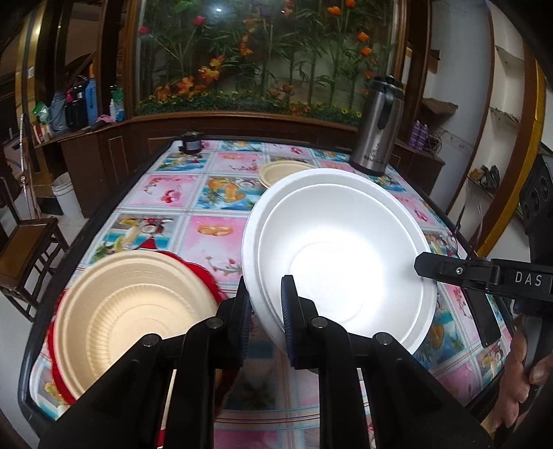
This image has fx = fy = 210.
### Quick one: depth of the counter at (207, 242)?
0.300 m

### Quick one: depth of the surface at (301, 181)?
0.156 m

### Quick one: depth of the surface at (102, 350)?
0.124 m

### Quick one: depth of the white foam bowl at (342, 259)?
0.169 m

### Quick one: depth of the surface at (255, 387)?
0.157 m

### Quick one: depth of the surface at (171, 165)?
0.484 m

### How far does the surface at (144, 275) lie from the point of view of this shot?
0.159 m

